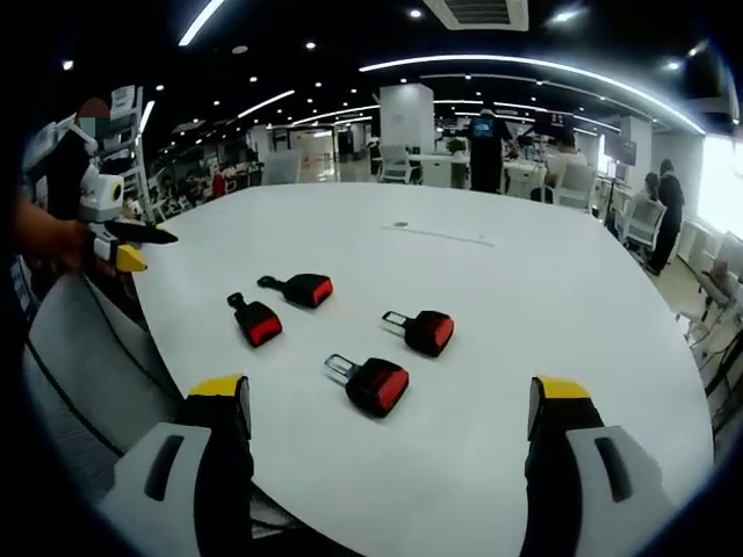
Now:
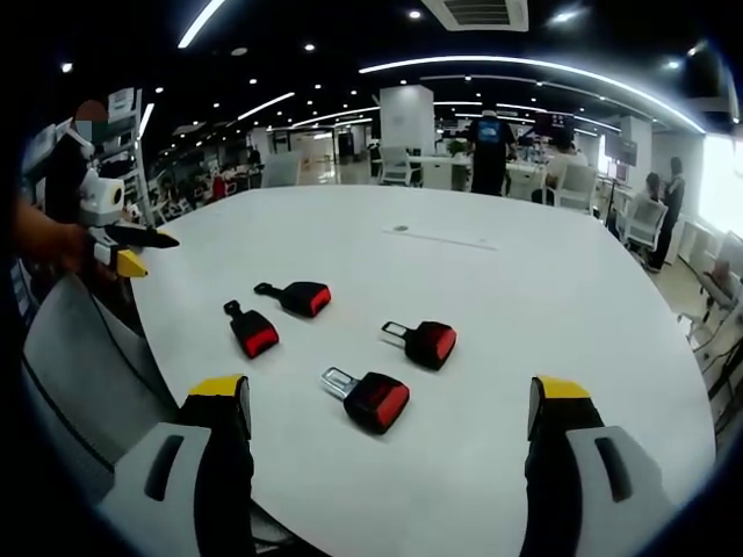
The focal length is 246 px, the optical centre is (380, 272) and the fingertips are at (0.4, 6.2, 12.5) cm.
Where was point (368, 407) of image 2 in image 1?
[370, 390]
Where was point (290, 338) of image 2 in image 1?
[294, 327]
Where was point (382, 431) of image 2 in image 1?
[383, 414]
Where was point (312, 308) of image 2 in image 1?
[315, 299]
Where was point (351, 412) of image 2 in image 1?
[352, 396]
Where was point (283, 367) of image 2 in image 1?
[287, 355]
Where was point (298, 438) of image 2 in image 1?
[301, 423]
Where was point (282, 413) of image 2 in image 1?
[285, 400]
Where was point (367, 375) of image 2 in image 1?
[368, 361]
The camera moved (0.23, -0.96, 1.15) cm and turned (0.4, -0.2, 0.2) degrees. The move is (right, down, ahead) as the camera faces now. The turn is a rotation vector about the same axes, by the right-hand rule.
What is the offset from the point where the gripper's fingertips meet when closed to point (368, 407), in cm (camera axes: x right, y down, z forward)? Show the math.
Match in image 1: (370, 390)
Lens distortion: too large to triangulate
Estimated depth ~ 19.6 cm
Right of the camera ~ -1.0 cm
Down from the camera ~ 12.0 cm
Offset = (right, down, depth) - fingertips = (-1.0, 12.0, 19.6) - (0.4, 6.2, 12.5) = (-1.4, 5.8, 7.1) cm
Between the fingers? no
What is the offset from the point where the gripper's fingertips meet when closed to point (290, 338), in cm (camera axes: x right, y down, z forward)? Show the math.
Match in image 1: (294, 327)
Lens distortion: small
Without the rotation = (294, 327) rotated by (-0.4, 0.2, -0.2) degrees = (295, 329)
Parallax in y = 329 - 338 = -9 px, too small to triangulate
Estimated depth ~ 31.7 cm
Right of the camera ~ -12.4 cm
Down from the camera ~ 9.1 cm
Offset = (right, down, depth) - fingertips = (-12.4, 9.1, 31.7) - (0.4, 6.2, 12.5) = (-12.8, 2.9, 19.2) cm
Between the fingers? no
